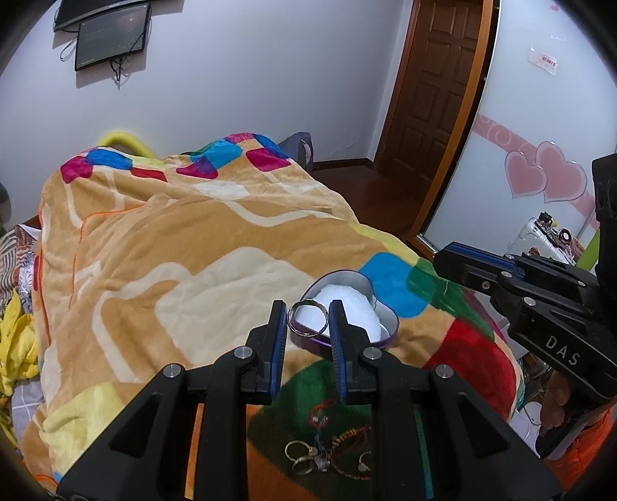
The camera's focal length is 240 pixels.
Question: Which is farther away in this picture, the patterned blanket at 193,239 or the wooden door at 436,89?
[A] the wooden door [B] the patterned blanket
Answer: [A]

Question: The heart-shaped metal tin at 370,285 is it farther from camera than pixel 166,196?
[A] Yes [B] No
Answer: [B]

Question: Say how far the heart-shaped metal tin at 370,285 is from the wooden door at 436,89.
[A] 299.5 cm [B] 187.9 cm
Answer: [B]

Question: Estimate how far pixel 166,196 lies from the patterned blanket at 193,239 in the physical scene.
[A] 16.8 cm [B] 10.1 cm
Answer: [A]

Question: Tell me the distance from the camera to pixel 319,141.
[A] 259.1 cm [B] 174.4 cm
Answer: [B]

